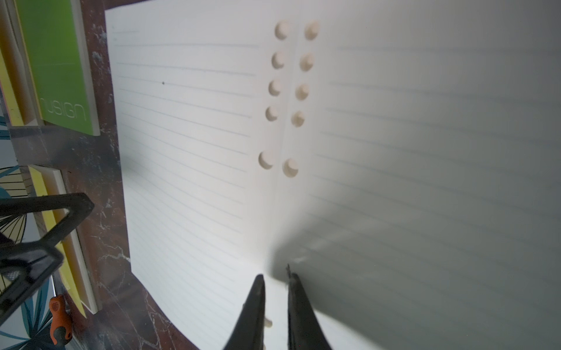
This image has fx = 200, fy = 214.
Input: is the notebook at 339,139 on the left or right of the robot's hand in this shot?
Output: right
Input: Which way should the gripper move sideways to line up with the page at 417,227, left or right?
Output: right
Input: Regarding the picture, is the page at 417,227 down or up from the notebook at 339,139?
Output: down
